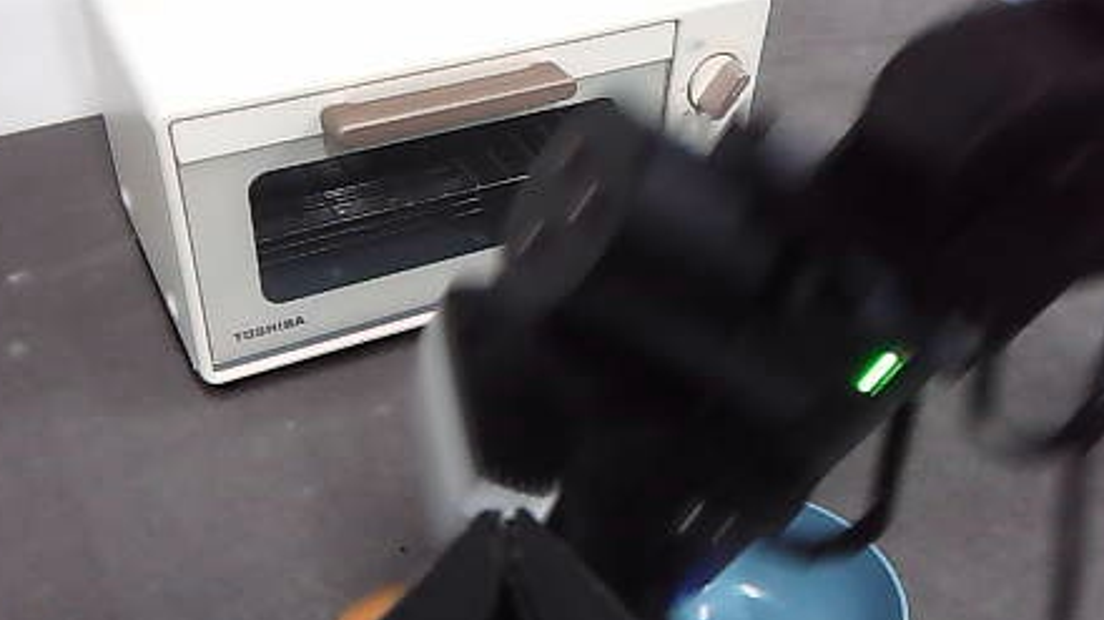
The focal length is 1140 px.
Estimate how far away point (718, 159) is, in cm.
27.4
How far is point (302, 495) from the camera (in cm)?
62.4
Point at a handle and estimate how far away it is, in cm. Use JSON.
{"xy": [360, 126], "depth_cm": 55.9}
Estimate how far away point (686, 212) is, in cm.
26.1
